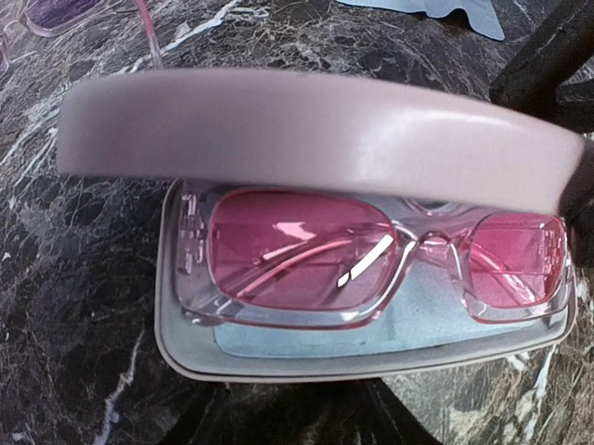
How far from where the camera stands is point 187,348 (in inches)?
3.83

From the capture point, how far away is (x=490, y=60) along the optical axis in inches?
5.81

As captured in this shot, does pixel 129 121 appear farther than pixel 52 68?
No

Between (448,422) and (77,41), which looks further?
(77,41)

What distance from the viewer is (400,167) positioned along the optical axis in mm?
36

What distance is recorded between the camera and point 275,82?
0.034m

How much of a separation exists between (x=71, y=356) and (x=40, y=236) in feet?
0.170

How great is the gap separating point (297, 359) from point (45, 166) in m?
0.135

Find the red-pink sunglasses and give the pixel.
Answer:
(371,255)

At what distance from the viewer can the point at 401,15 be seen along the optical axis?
0.152m

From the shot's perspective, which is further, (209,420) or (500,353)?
(500,353)

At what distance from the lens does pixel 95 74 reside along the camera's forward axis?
0.130m

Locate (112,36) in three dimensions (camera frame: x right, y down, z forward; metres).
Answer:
(-0.099, -0.105, 0.139)

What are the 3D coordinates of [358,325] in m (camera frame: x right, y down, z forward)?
(0.022, 0.033, 0.098)

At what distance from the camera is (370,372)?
9.7cm

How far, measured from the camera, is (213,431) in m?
0.073

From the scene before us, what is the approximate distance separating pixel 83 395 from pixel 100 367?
0.015m
